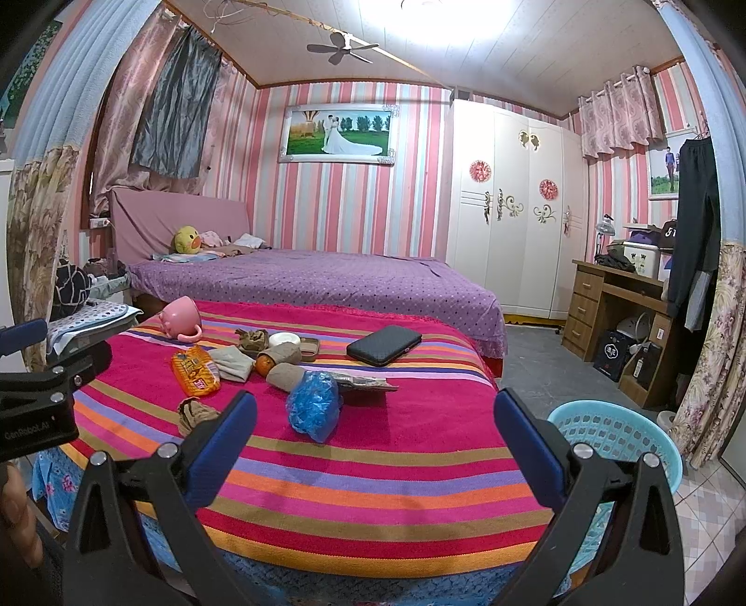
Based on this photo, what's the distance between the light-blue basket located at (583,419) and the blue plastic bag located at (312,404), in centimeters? 43.6
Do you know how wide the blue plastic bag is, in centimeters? 5.5
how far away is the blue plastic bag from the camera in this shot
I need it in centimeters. 26.5
